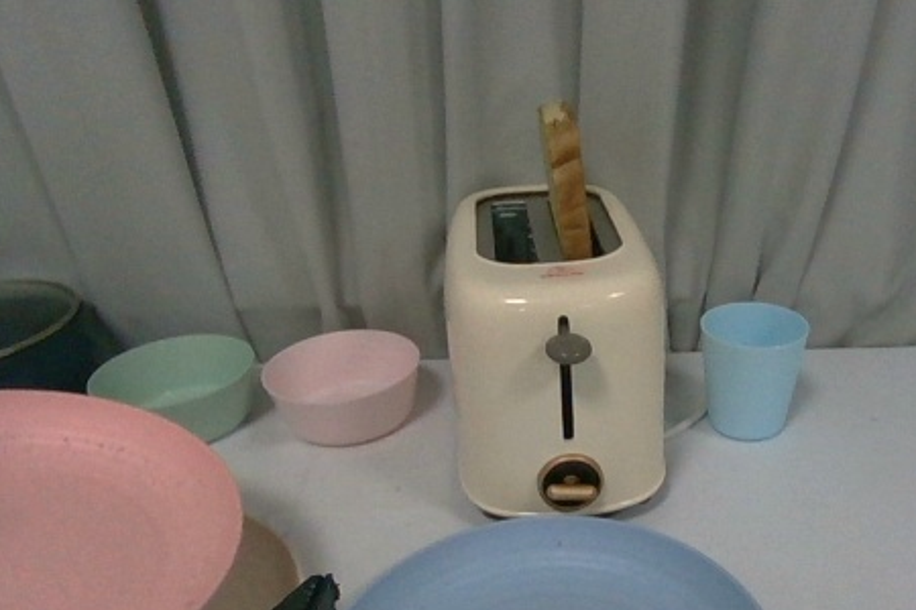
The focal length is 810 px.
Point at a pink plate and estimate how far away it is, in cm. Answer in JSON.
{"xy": [82, 521], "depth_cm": 40.0}
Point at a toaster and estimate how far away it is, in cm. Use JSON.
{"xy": [556, 338], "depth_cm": 44.0}
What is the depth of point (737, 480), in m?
0.566
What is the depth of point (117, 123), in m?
0.591
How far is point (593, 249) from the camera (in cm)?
54.1
